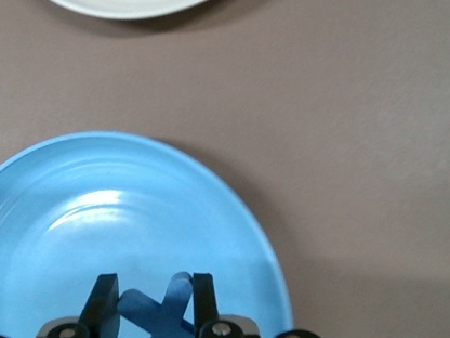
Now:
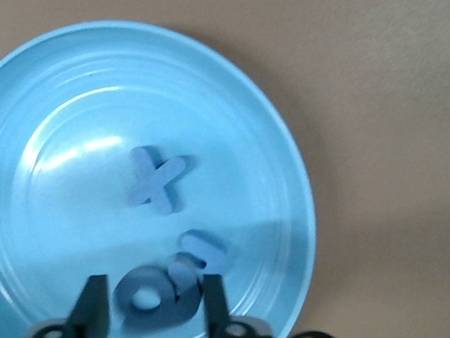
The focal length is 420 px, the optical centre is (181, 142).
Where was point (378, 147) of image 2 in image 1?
[353, 294]
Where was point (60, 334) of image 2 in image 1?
on the gripper
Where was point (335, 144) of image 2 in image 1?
[316, 282]
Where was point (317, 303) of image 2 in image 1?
out of view
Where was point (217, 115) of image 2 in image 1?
[214, 234]
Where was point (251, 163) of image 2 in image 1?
[236, 285]
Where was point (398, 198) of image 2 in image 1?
out of view
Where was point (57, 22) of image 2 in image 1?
[89, 115]
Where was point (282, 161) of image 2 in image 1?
[264, 293]
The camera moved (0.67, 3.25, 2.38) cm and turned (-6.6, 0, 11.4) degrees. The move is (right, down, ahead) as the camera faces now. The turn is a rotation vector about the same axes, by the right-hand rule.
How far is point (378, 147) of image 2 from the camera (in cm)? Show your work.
Match in image 1: (353, 294)
Lens distortion: small
Without the rotation = (353, 294) rotated by (6.6, 0, -11.4) degrees = (369, 206)
Disparity in y = 206 - 147 = 59 px
Pixels from centre = 206 - 142 = 64 px
Depth = (focal length × move down - pixels from centre × move ahead) / disparity = (420 × 3.25 - 64 × 2.38) / 59 = (1365 - 152.32) / 59 = 1212.68 / 59 = 20.6 cm
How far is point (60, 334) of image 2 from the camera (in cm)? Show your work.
Match in image 1: it moves with the camera, so can't triangulate
Estimated depth ≈ 11.5 cm
